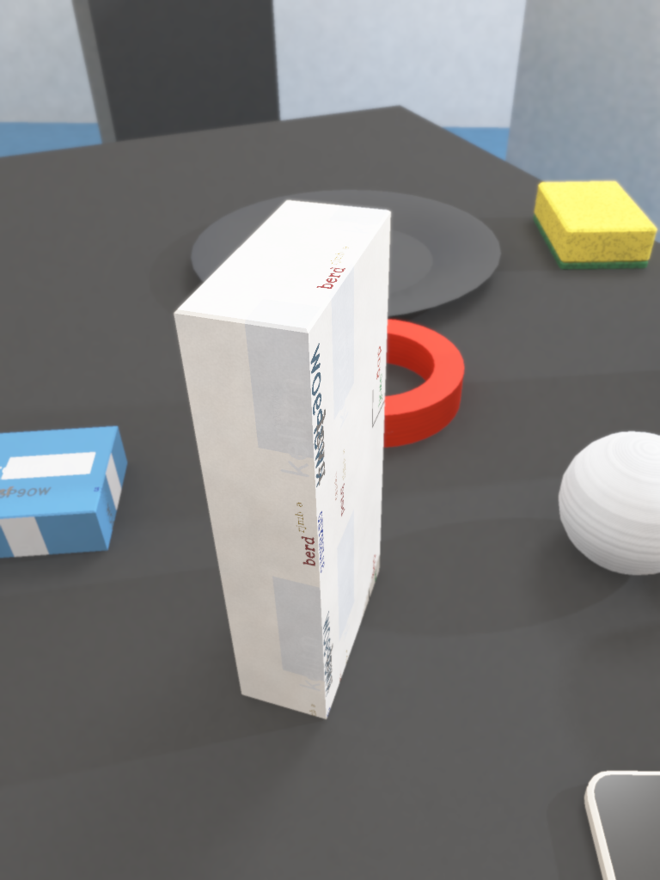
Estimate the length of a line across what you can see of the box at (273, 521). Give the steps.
Actual size ≈ 19.4 cm
Edges: (268, 701), (284, 204)
Size in the image = √((284 - 268)² + (701 - 204)²) = 497 px
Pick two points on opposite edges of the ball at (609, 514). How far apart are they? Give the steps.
Actual size ≈ 6.1 cm
Edges: (609, 436), (609, 569)
Size in the image = 569 - 436 = 133 px
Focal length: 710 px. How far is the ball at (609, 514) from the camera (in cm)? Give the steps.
Depth = focal length × actual size / size in the image = 710 × 6.1 / 133 = 32.6 cm
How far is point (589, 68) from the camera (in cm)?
152.7
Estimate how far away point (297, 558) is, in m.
0.23
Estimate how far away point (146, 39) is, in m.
2.11
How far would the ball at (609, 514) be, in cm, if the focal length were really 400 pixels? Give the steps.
Depth = focal length × actual size / size in the image = 400 × 6.1 / 133 = 18.3 cm
